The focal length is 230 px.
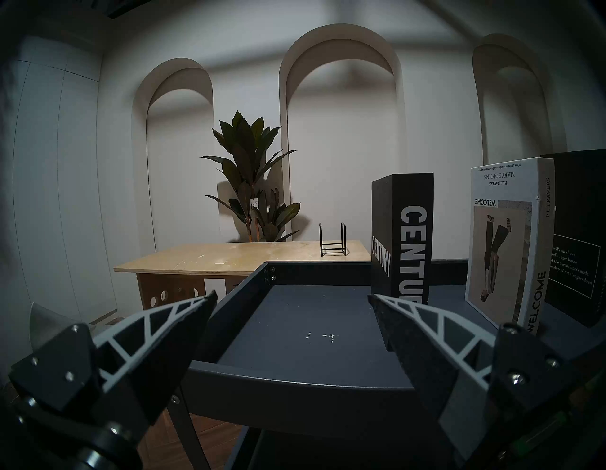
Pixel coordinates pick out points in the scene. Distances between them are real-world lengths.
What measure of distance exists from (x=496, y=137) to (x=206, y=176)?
221.1 cm

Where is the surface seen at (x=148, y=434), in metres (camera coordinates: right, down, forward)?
(-0.695, 0.929, 0.832)

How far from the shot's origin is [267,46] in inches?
55.53

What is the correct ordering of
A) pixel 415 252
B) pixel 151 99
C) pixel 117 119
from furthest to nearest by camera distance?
pixel 151 99, pixel 117 119, pixel 415 252

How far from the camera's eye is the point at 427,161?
53.25 inches

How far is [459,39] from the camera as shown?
1.18m

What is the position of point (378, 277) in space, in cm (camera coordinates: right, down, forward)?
(12.2, 6.7, 34.4)

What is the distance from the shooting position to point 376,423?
16.3 cm

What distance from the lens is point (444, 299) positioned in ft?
1.33

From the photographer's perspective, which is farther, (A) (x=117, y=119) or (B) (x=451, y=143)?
(A) (x=117, y=119)

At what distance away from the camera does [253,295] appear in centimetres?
41.5

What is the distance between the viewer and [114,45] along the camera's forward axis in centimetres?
157.7

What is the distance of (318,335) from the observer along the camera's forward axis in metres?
0.33

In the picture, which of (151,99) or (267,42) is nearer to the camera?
(267,42)

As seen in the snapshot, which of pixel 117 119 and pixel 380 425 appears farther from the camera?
pixel 117 119

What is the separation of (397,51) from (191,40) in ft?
4.90

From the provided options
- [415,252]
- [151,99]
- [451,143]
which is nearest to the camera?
[415,252]

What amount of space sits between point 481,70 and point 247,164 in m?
1.82

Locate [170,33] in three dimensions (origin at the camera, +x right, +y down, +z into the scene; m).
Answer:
(-1.031, -1.610, 1.502)

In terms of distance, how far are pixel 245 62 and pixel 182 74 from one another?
686 mm

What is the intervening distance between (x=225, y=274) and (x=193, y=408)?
735 millimetres

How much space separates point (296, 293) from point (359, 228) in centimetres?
127.9

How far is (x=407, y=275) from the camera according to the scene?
0.26m
